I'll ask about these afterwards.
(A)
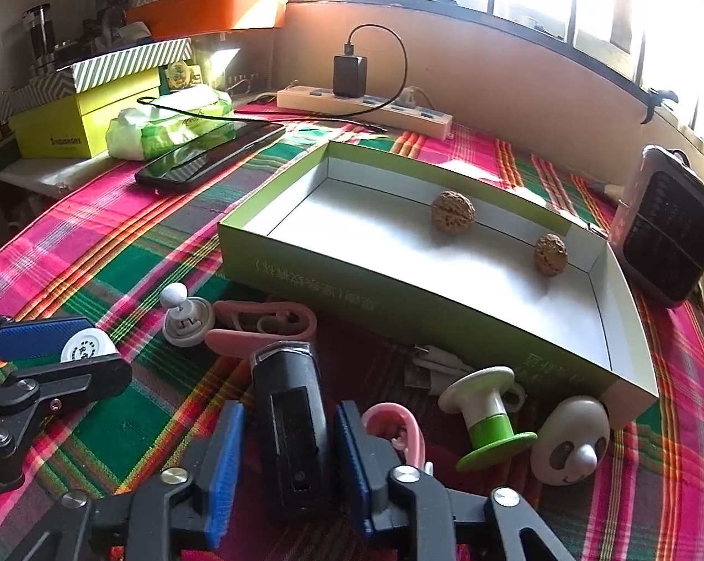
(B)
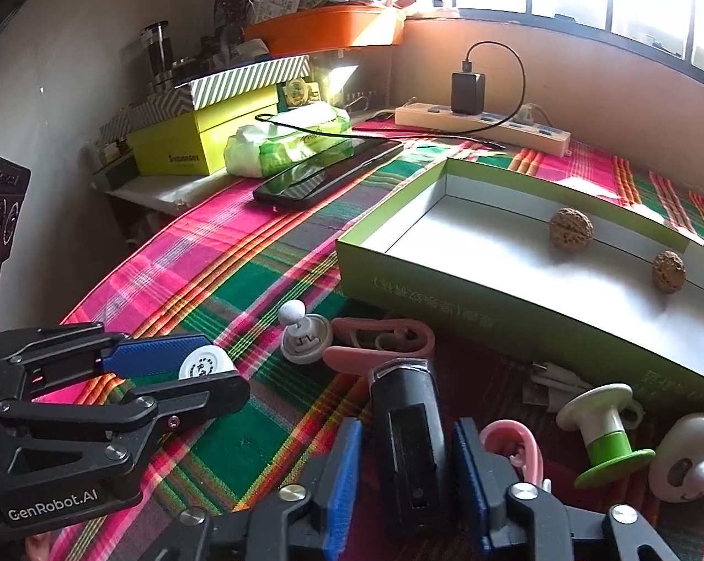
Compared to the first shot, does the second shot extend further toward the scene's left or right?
Left.
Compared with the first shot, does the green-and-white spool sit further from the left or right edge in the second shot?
Left.
